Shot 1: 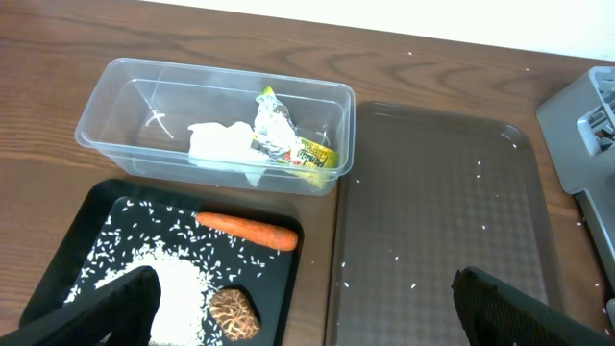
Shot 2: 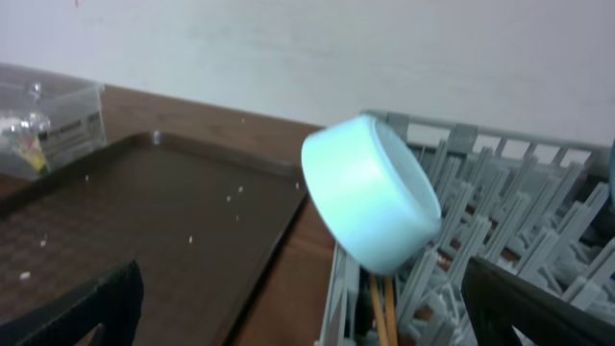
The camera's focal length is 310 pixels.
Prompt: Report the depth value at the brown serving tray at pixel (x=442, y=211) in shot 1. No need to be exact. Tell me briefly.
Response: The depth is 17 in.

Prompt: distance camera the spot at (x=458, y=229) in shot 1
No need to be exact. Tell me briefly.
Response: Roughly 17 in.

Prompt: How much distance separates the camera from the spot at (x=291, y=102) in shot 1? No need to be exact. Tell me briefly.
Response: About 17 in.

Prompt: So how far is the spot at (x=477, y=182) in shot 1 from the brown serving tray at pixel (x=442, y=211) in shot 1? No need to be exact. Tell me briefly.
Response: Around 3 in, point to point.

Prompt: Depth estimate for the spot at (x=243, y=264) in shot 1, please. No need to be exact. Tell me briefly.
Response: It's 15 in away.

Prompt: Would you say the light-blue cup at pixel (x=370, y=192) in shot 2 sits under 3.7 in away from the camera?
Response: no

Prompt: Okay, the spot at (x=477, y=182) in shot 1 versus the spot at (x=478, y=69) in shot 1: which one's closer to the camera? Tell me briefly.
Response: The spot at (x=477, y=182) in shot 1 is in front.

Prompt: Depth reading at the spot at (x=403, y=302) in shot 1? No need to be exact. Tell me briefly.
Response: 15 in from the camera.

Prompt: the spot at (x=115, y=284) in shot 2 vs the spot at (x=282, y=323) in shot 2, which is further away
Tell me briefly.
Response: The spot at (x=282, y=323) in shot 2 is the farther one.

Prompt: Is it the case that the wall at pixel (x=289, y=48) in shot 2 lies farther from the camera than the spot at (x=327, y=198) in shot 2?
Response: yes

